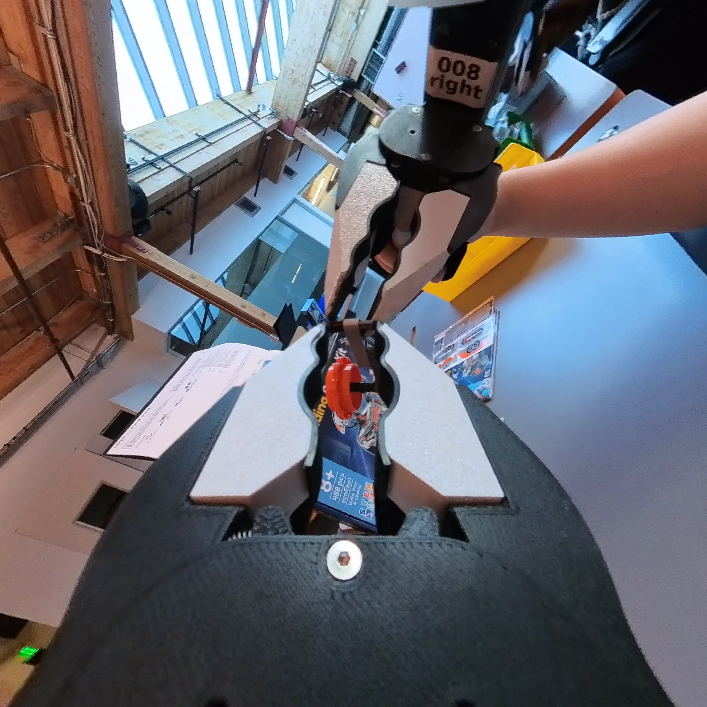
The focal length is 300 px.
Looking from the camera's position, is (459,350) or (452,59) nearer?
(452,59)

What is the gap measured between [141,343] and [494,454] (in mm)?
5559

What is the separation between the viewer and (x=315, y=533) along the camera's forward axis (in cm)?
67.5

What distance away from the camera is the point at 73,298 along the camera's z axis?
3.746 metres

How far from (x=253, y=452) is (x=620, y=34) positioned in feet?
3.645

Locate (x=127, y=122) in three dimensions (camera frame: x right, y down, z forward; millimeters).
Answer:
(-3029, -3098, 3983)

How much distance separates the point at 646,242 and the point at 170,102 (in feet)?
21.568

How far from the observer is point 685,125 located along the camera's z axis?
216 millimetres

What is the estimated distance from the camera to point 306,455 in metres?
0.072

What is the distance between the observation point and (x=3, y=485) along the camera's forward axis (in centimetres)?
316.7

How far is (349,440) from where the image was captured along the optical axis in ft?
1.589

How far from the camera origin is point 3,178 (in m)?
2.333

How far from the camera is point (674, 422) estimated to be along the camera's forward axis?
0.249m

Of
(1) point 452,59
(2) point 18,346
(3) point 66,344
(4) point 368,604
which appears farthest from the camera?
(3) point 66,344

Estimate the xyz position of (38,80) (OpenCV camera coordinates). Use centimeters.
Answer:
(-218.1, -189.5, 205.6)

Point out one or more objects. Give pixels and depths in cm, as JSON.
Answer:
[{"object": "desk", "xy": [573, 382], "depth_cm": 34.5}, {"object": "blue kit box", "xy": [346, 486], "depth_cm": 44.7}, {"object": "orange wheel", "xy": [342, 386], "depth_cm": 14.9}, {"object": "grey beam", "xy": [359, 343], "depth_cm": 14.8}]

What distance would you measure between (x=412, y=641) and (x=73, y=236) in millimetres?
4130

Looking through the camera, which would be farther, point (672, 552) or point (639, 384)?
point (639, 384)
